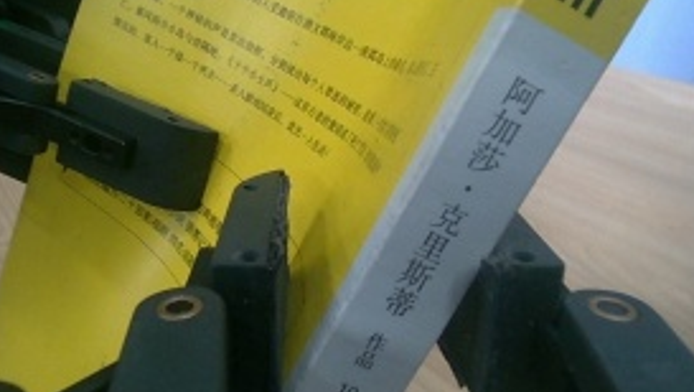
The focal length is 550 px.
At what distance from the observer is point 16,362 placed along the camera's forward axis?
0.561ft

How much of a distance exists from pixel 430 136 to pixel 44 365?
0.507 ft

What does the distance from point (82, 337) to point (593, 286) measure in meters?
0.238

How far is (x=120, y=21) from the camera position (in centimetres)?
14.9

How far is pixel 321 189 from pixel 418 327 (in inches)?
1.47

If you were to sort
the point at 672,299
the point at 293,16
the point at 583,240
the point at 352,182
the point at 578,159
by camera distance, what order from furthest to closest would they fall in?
the point at 578,159 > the point at 583,240 > the point at 672,299 > the point at 293,16 > the point at 352,182

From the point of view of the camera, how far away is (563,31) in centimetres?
6.5

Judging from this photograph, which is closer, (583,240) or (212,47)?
(212,47)

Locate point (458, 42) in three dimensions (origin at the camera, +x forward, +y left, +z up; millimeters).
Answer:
(74, -15, 20)

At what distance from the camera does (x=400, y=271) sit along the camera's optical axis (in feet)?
0.238

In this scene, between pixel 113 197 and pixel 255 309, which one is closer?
pixel 255 309

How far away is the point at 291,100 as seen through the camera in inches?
5.18

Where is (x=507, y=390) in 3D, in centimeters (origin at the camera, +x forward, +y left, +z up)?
(7.9, -2.2, -2.7)

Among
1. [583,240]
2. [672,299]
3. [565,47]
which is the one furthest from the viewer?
[583,240]

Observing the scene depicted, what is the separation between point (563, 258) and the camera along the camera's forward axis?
0.304 metres

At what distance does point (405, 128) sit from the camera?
78 mm

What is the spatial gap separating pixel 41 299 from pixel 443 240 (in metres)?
0.145

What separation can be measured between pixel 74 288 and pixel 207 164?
0.061 m

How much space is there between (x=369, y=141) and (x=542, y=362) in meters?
0.042

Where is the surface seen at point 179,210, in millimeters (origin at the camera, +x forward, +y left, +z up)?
(142, 44, -4)

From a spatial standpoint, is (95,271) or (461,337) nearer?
(461,337)

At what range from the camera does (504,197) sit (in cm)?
7.2

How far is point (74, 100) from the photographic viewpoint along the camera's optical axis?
140 millimetres
